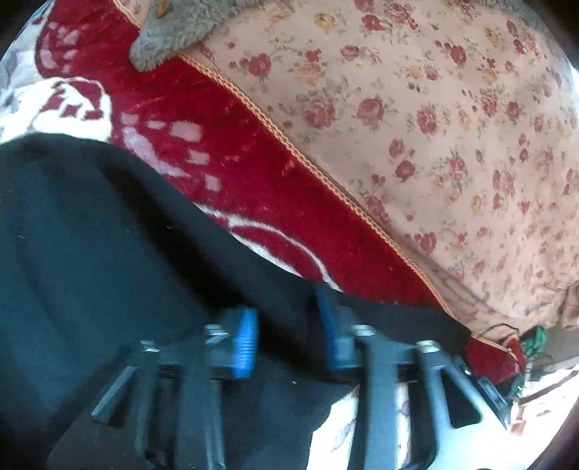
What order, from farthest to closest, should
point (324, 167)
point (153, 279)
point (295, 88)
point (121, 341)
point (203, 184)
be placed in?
point (324, 167), point (295, 88), point (203, 184), point (153, 279), point (121, 341)

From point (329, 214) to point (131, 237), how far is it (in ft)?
0.544

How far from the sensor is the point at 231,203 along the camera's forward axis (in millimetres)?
155

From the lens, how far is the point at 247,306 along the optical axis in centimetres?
10.1

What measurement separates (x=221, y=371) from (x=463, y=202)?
0.911 feet

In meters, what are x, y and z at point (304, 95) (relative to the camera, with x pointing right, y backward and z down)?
(0.017, -0.175, -0.130)

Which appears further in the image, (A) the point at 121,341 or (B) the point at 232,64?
(B) the point at 232,64

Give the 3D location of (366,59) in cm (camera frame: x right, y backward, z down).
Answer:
(7.4, -14.9, -16.5)

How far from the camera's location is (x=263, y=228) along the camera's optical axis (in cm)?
16.2

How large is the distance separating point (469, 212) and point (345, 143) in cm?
17.6

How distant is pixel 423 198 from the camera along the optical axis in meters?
0.203

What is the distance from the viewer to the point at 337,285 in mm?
179

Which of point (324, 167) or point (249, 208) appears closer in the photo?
point (249, 208)

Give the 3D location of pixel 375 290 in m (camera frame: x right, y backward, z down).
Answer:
(0.088, -0.204, 0.053)

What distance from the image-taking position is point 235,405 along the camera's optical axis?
8.3 centimetres

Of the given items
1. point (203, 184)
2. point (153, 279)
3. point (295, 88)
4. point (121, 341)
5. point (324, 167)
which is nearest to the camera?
point (121, 341)

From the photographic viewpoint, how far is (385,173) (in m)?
0.200

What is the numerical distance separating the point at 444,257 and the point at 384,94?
0.202 m

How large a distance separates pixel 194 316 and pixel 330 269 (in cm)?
11.8

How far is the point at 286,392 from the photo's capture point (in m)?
0.099

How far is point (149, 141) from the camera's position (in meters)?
0.131

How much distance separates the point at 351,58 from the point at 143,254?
0.224m
